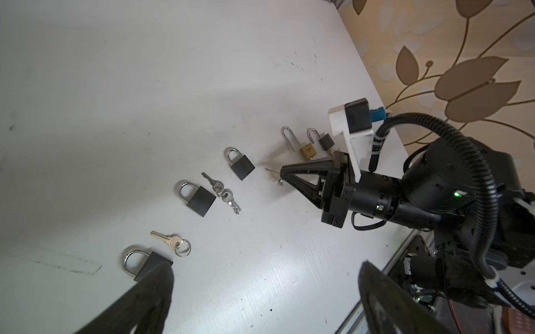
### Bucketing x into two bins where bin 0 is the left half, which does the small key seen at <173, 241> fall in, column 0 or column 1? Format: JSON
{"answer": "column 0"}

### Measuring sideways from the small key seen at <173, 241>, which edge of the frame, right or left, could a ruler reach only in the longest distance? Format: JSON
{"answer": "right"}

